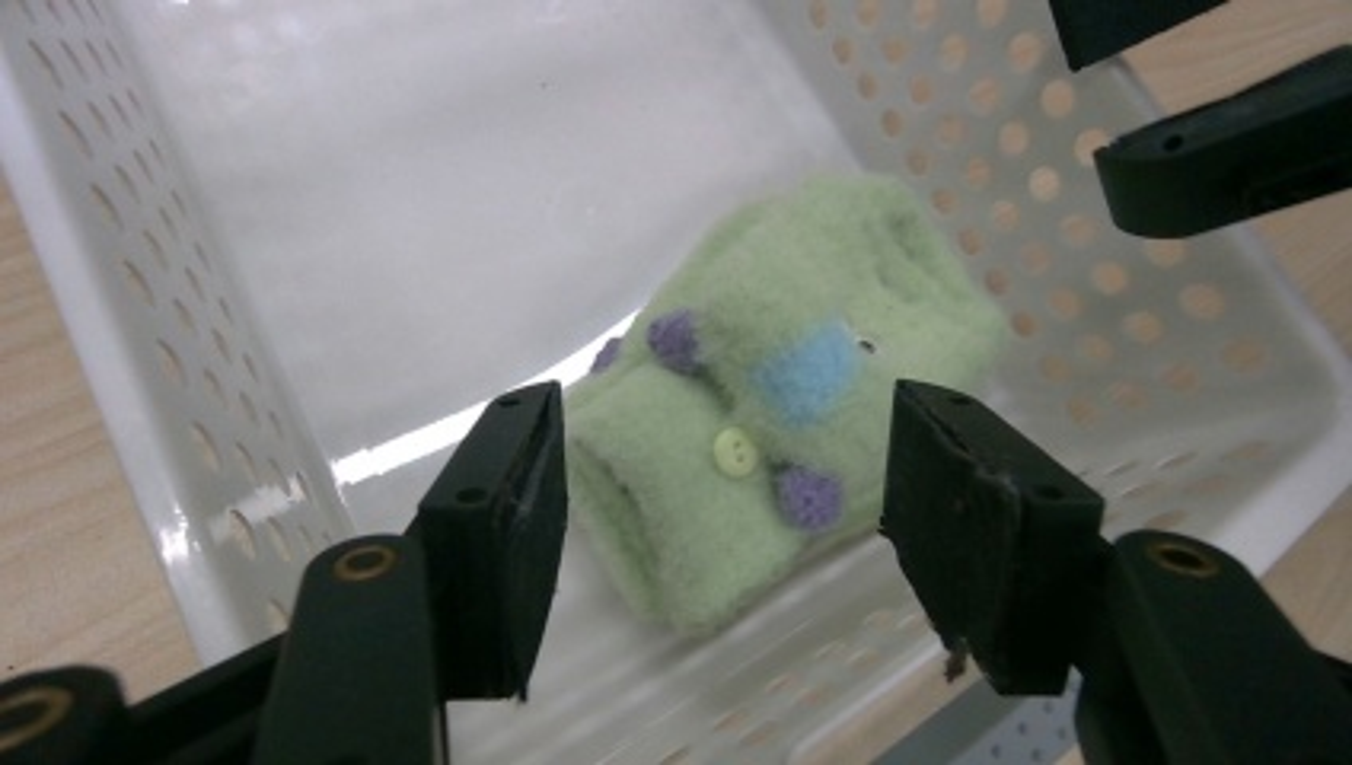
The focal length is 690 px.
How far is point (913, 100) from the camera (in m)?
0.212
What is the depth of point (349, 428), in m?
0.175
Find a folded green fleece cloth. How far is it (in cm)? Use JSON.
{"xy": [766, 435], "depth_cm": 15.7}
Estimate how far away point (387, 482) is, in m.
0.174
